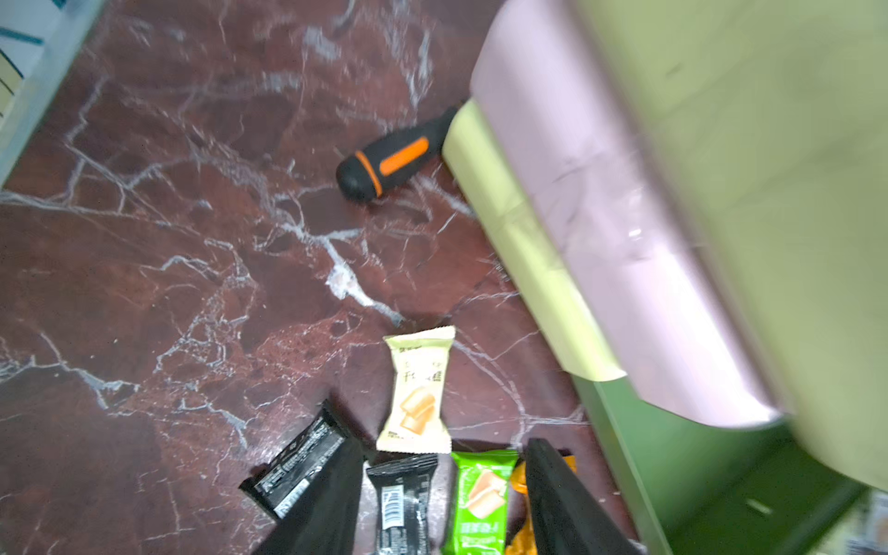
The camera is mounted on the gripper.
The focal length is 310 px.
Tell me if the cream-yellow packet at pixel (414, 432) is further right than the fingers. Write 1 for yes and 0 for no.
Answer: 0
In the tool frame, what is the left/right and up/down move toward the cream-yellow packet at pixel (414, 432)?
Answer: left by 2.1 cm, then down by 11.1 cm
